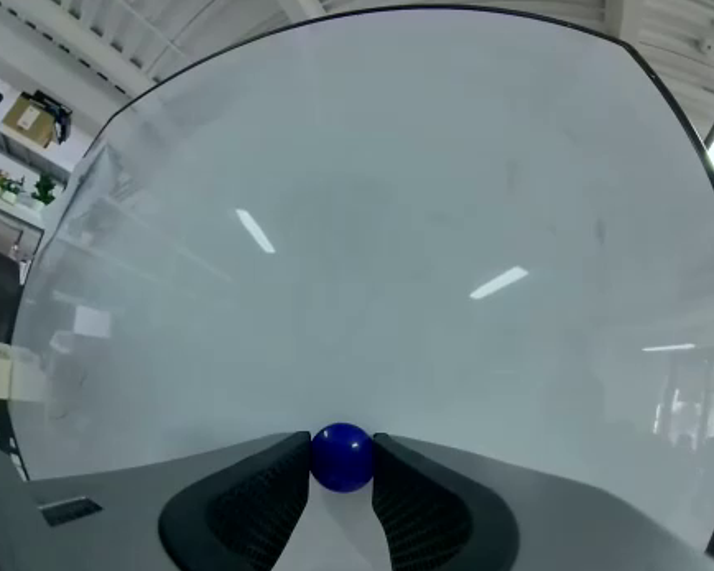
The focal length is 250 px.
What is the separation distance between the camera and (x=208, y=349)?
6.01 inches

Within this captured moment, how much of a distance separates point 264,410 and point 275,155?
0.672ft

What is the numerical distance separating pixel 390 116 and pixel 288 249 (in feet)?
0.47

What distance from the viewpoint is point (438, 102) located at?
0.619 feet

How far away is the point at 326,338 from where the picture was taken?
0.14 m

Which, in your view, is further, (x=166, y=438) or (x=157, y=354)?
(x=157, y=354)

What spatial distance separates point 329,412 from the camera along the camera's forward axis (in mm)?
125

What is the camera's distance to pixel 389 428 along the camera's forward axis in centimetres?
11.7

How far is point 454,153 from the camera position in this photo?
166 mm

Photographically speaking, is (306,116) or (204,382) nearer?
(204,382)

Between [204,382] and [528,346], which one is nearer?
[528,346]

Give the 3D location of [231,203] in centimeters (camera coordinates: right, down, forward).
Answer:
(-10.7, -7.2, 19.5)

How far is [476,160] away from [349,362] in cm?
16.1

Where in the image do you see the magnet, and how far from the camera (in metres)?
(343, 458), 0.090 metres

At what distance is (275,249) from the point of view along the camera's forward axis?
0.17 metres

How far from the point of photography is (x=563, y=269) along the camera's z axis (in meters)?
0.12

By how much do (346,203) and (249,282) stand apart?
86 millimetres

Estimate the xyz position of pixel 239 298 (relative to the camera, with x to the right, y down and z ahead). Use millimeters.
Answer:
(-81, 8, 160)
